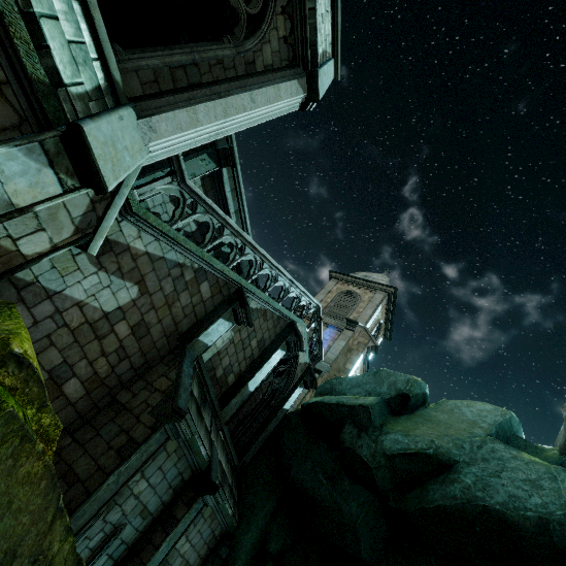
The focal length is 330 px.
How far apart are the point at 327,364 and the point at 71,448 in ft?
51.7

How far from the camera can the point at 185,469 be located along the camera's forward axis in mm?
8200

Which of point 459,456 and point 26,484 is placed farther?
point 459,456

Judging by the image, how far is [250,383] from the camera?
35.7 feet

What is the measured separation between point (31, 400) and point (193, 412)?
527cm

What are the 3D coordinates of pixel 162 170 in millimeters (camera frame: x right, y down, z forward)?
(-3436, -3172, 9170)

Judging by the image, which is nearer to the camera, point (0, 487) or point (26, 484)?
point (0, 487)

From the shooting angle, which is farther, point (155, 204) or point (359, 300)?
point (359, 300)

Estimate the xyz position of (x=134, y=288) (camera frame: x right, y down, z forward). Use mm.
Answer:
(-3151, 113, 6807)

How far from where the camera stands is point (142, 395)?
6922mm

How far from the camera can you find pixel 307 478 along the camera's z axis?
10979 millimetres

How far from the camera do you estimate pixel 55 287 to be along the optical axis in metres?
5.50

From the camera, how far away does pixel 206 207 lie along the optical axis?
305 inches

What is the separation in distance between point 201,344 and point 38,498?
239 inches

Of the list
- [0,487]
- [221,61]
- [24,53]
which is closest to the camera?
[0,487]

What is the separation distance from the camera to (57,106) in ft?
11.8

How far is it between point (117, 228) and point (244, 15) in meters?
4.99

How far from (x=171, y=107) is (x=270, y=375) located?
32.6 feet

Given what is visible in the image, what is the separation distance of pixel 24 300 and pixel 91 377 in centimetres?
215

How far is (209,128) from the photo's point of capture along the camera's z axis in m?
6.32

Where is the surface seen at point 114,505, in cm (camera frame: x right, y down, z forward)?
(-346, 457, 659)

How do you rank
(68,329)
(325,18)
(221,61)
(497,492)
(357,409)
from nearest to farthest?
(68,329), (221,61), (497,492), (357,409), (325,18)

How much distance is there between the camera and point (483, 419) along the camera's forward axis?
31.8ft
